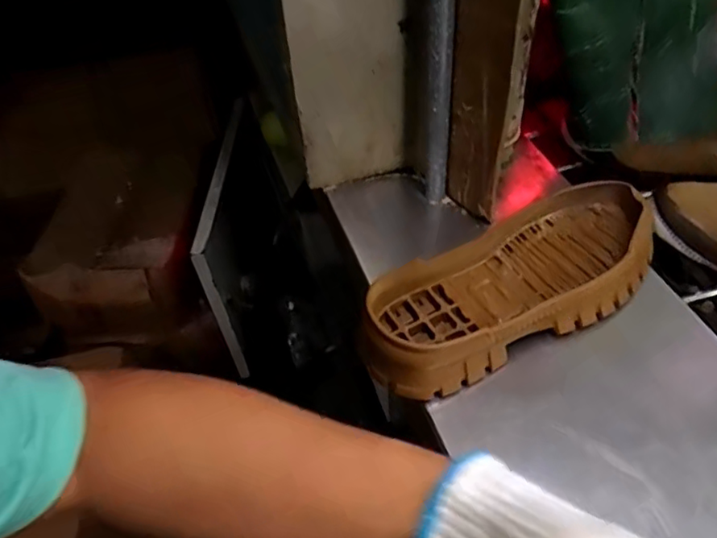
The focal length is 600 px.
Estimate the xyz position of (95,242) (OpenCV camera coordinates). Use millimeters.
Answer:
(-465, -48, 1054)

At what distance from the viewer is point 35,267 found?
3.285 ft

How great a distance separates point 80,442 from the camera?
0.29m

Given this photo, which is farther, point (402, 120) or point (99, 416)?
point (402, 120)

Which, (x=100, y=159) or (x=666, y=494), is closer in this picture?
(x=666, y=494)

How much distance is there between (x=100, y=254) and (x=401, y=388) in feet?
2.53

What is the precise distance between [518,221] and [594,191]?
0.282 ft

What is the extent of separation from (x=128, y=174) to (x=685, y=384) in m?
1.33

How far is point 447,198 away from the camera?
1.947ft

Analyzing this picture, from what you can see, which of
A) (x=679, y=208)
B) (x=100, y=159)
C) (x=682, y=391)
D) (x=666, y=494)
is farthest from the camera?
(x=100, y=159)

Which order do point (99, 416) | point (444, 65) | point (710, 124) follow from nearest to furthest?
point (99, 416), point (444, 65), point (710, 124)

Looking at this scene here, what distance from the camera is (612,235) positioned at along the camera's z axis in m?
0.55

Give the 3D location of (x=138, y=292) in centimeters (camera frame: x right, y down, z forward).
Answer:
(-36.7, 4.0, 99.3)

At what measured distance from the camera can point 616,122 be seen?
0.63m

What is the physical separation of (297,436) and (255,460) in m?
0.02

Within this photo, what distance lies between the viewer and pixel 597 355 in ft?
1.52

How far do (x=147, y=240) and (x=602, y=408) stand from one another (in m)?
0.81

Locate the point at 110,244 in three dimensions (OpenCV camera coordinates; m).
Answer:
(-0.432, -0.043, 1.038)

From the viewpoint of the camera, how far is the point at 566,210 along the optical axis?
1.835ft

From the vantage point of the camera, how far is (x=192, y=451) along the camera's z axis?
0.30m

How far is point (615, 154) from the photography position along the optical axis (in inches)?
25.23

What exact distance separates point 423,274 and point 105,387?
0.839ft

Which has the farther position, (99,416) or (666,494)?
(666,494)
